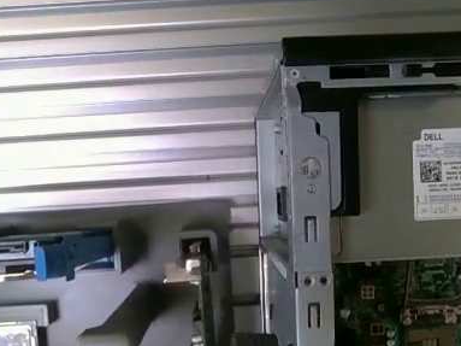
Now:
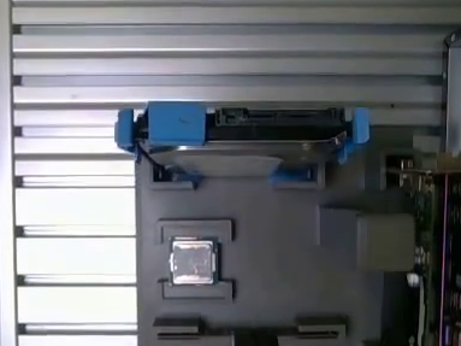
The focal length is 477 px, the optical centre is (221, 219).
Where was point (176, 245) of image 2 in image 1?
out of view
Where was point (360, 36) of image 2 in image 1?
[170, 111]
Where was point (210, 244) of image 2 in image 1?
[28, 328]
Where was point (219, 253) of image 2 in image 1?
[41, 336]
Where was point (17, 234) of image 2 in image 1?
out of view
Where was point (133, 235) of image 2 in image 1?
out of view
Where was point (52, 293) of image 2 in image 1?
out of view
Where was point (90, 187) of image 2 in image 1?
out of view
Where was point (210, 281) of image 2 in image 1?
out of view
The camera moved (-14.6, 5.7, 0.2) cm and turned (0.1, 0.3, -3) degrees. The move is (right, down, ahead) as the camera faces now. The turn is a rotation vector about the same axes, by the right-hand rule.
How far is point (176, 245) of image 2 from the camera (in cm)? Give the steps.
Same point in image 1: out of view, so can't triangulate
Depth by eye ≈ 35.9 cm
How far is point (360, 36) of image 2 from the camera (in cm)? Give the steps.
Same point in image 1: (170, 111)
Lens distortion: small
With the camera's turn undone = (170, 111) rotated by (-0.1, -0.3, 3) degrees = (173, 109)
Parallax in x = 173 - 360 = -187 px
Pixels from centre = 173 - 221 = -48 px
Depth = (focal length × move right - pixels from centre × move ahead) / parallax = (477 × (-14.6) - (-48) × 0.2) / (-187) = (-6964.2 - (-9.6)) / (-187) = -6954.6 / (-187) = 37.2 cm
